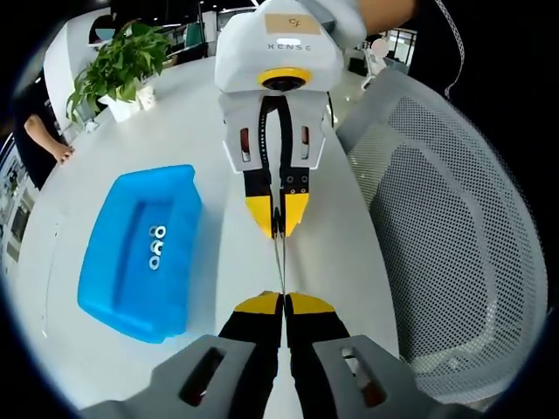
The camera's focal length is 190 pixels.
Measure how far the spot at (246, 140) and the spot at (317, 177) are from each other. Answer in centimeters. A rough figure will do. Don't use digits.
thirteen centimetres
How far into the scene is the spot at (246, 140), counting from the camera? Answer in centimeters. A rough figure will do. Don't use digits.
thirteen centimetres
What's the as-the-crow-flies distance from the spot at (148, 238) to the spot at (156, 324)? Answer in centimeters. A rough figure will do. Don't use digits.
twelve centimetres
How long would a straight line from the spot at (248, 188) to the spot at (392, 325) be? Answer in centimeters. A rough figure will do. Don't use digits.
nineteen centimetres
